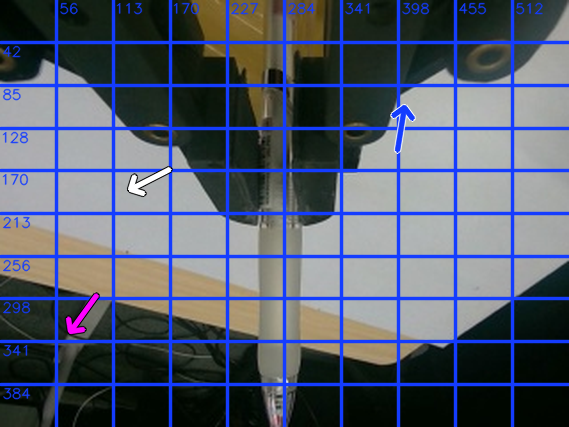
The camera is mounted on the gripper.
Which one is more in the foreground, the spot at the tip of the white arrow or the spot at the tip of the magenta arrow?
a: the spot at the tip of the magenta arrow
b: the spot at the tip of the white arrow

b

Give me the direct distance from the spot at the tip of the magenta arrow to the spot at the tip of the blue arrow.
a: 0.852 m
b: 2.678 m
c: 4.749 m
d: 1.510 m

d

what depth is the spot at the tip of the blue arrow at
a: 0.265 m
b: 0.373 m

a

